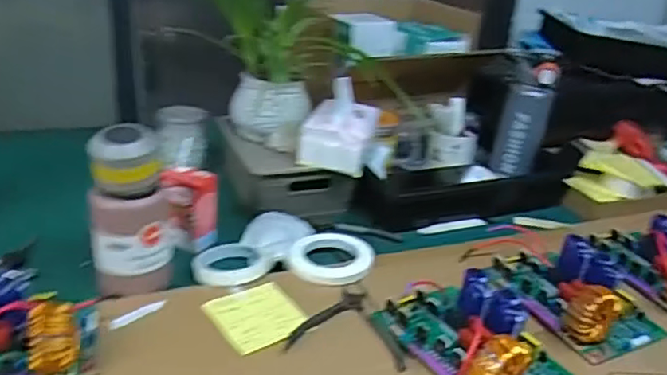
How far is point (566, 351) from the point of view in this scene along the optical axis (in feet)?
2.31

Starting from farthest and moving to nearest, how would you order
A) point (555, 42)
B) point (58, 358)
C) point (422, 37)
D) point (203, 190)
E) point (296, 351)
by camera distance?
point (555, 42) > point (422, 37) > point (203, 190) > point (296, 351) > point (58, 358)

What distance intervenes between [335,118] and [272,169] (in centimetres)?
12.0

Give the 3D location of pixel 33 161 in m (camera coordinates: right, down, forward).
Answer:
(-0.515, -0.045, 1.058)

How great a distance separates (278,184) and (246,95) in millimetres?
163

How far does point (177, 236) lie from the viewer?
0.84m

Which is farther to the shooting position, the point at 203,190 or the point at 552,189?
the point at 552,189

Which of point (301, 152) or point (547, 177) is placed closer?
point (301, 152)

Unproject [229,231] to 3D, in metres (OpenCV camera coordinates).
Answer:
(-0.167, 0.071, 0.994)

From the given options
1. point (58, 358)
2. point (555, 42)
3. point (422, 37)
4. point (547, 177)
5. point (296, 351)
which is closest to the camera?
point (58, 358)

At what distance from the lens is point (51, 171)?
1044 mm

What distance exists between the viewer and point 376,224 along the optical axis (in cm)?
93.3

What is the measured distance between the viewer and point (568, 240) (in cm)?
82.1

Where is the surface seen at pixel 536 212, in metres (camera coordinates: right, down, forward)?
(0.347, 0.042, 1.053)

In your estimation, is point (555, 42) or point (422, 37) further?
point (555, 42)

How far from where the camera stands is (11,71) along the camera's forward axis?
1.13m

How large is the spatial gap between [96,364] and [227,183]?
17.90 inches

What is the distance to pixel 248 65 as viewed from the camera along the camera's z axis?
976 millimetres

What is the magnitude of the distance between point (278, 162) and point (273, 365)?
368 millimetres

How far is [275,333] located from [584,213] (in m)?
0.59

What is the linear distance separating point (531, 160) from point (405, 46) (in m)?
0.33

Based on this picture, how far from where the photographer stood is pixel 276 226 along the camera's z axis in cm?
88.3

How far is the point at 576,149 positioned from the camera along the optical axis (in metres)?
1.14
